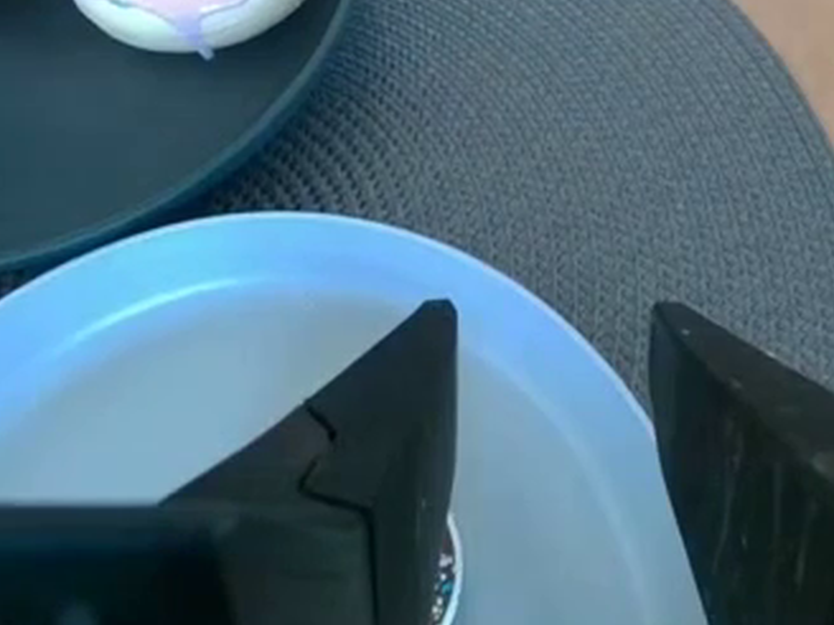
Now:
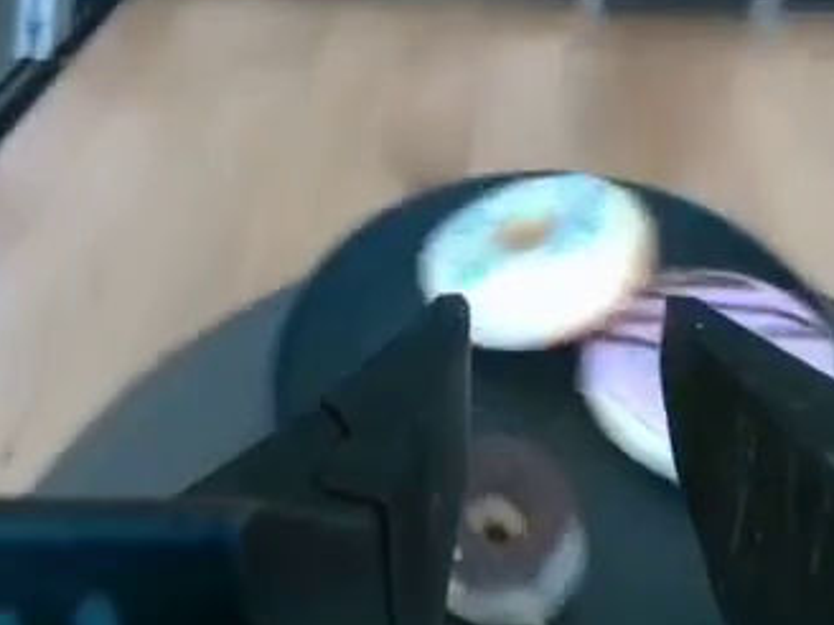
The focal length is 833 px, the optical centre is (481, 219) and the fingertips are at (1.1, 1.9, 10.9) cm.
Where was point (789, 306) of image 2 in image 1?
out of view
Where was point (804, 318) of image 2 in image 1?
out of view
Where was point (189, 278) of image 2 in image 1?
out of view
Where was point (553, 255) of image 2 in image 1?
out of view
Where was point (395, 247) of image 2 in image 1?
out of view
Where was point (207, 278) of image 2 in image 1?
out of view
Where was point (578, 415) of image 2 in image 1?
[93, 39]
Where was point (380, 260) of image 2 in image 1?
out of view
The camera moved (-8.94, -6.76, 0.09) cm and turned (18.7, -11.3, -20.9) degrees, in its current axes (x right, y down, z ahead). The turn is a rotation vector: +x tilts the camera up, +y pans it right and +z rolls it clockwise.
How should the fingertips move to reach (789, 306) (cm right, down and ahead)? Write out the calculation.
Same point in image 1: out of view, so can't triangulate
Depth by eye ~ 28.2 cm
Right of the camera = (x - centre x) * depth / focal length = (789 - 481) * 28.2 / 833 = 10.4 cm
Down from the camera = (y - centre y) * depth / focal length = (306 - 219) * 28.2 / 833 = 2.9 cm
Offset = (right, down, depth) - fingertips = (10.4, 2.9, 28.2) - (1.1, 1.9, 10.9) = (9.3, 1.0, 17.3) cm
Between the fingers? no
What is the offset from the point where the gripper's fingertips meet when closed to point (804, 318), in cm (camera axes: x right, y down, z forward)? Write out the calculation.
Same point in image 1: out of view, so can't triangulate
Depth by eye ~ 27.8 cm
Right of the camera = (x - centre x) * depth / focal length = (804 - 481) * 27.8 / 833 = 10.8 cm
Down from the camera = (y - centre y) * depth / focal length = (318 - 219) * 27.8 / 833 = 3.3 cm
Offset = (right, down, depth) - fingertips = (10.8, 3.3, 27.8) - (1.1, 1.9, 10.9) = (9.7, 1.4, 16.9) cm
Between the fingers? no
